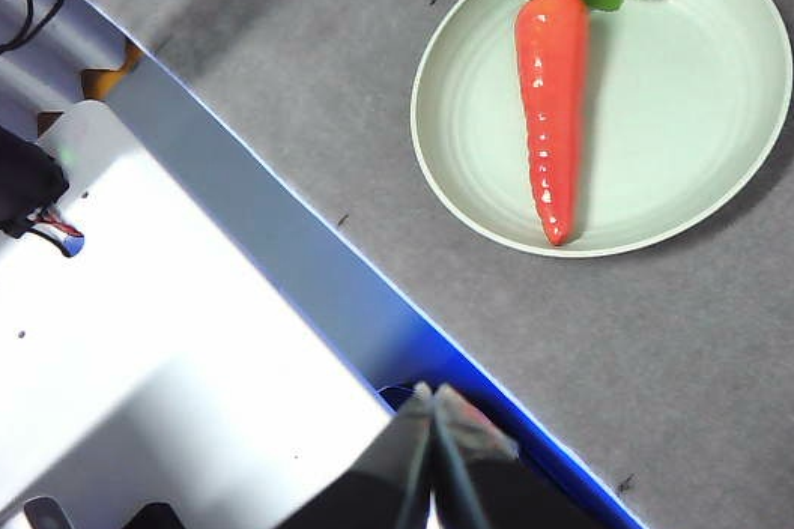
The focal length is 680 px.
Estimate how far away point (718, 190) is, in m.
0.331
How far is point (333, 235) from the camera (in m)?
0.415
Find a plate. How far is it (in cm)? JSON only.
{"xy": [690, 62], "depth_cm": 37.2}
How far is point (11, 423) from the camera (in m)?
0.436
